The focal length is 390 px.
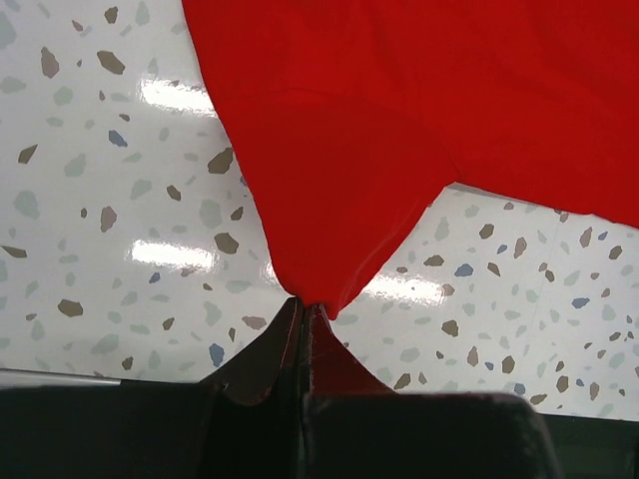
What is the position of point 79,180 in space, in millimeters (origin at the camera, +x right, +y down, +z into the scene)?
(-192, -49, 300)

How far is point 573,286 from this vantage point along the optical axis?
1.270 ft

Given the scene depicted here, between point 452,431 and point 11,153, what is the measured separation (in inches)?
14.43

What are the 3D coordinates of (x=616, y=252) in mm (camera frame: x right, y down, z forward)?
(293, 10, 389)

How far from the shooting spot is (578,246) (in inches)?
14.98

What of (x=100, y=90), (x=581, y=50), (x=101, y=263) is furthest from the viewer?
(x=581, y=50)

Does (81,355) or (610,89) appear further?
(610,89)

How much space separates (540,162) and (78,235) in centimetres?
39.9

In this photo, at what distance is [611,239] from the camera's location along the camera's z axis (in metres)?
0.385

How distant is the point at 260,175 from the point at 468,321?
239mm

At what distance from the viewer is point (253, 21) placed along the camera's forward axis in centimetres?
29.5

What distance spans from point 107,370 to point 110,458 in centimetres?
35.4

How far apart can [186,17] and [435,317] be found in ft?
1.076

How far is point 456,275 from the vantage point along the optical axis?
0.364 metres

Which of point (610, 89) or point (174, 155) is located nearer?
point (174, 155)

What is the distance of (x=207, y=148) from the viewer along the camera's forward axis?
1.020 feet

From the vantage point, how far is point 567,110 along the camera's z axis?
34.9 cm

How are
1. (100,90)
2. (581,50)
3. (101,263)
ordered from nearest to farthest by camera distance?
(100,90) < (101,263) < (581,50)

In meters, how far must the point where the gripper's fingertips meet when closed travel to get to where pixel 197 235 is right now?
0.201

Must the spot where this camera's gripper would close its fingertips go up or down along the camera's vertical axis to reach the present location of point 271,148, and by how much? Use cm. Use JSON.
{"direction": "up", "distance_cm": 10.1}

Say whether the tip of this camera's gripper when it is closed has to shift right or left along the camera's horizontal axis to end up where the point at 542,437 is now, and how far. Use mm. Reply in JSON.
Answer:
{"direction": "right", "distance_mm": 26}

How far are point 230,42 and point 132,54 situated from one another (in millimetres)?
74

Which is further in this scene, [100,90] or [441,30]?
[441,30]

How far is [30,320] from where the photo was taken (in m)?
0.311

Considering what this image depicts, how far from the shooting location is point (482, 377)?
38.7 cm

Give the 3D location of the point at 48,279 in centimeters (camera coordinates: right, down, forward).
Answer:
(-22.2, 3.0, 30.8)

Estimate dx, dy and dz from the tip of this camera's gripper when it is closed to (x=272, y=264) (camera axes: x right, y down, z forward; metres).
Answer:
(-0.038, -0.005, 0.184)
